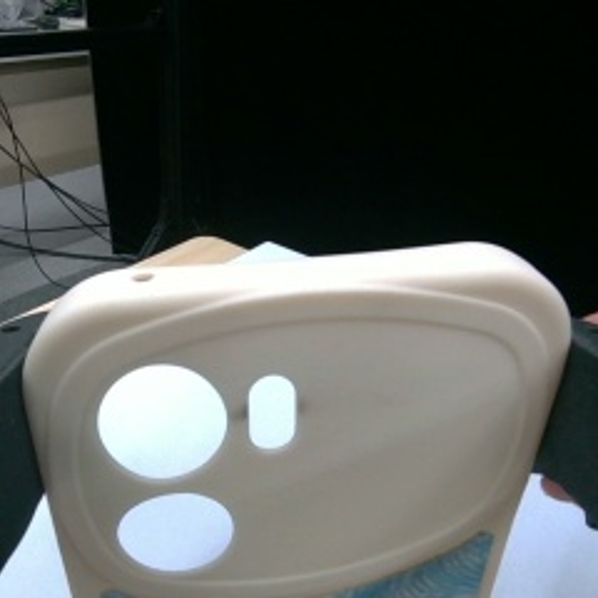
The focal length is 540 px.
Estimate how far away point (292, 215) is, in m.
1.296
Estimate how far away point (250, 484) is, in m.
0.087
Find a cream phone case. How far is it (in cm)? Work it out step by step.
Position in the image: (365, 487)
Opposite edges: (34, 428), (544, 418)
Size in pixels = √((544 − 34)² + (428 − 418)²) = 510 px
Actual size ≈ 8.1 cm
Depth = focal length × actual size ÷ size in pixels = 540 × 8.1 ÷ 510 = 8.6 cm
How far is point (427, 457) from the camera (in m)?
0.088
